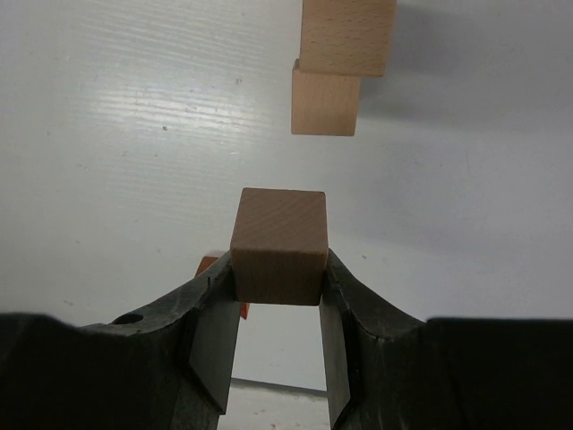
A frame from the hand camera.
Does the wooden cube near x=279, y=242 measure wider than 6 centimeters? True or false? false
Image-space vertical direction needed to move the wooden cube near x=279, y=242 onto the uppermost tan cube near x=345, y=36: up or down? up
